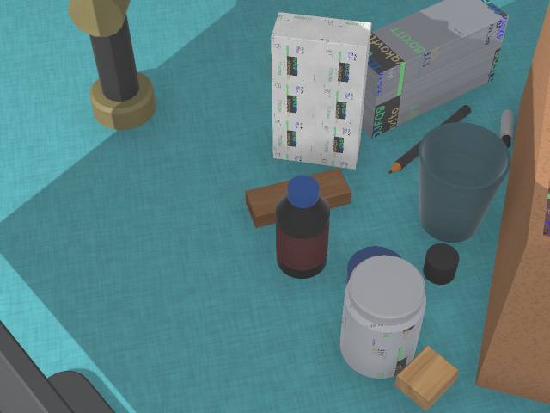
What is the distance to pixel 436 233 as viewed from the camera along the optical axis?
34.89 inches

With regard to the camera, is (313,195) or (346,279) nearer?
(313,195)

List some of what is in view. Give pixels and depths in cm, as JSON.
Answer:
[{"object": "bottle", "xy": [302, 229], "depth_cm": 80.3}, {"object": "jar", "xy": [382, 316], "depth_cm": 71.0}]

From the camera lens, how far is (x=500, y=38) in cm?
99.8

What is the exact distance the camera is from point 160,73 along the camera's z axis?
106.7 cm

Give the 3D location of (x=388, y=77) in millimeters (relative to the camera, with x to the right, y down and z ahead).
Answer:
(125, -141, 927)

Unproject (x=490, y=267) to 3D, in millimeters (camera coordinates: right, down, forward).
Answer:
(223, 63, 872)

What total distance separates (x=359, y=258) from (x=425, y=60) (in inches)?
9.74

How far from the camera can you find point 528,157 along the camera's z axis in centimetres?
75.3

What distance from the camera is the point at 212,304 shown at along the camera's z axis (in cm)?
84.6

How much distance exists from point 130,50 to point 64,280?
10.54 inches

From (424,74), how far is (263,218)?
254 millimetres

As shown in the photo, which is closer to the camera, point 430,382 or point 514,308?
point 514,308

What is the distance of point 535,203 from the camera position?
25.21 inches

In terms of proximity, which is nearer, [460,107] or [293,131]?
[293,131]

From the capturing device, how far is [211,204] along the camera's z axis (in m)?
0.929

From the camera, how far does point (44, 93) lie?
1046 millimetres

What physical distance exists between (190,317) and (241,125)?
271 mm
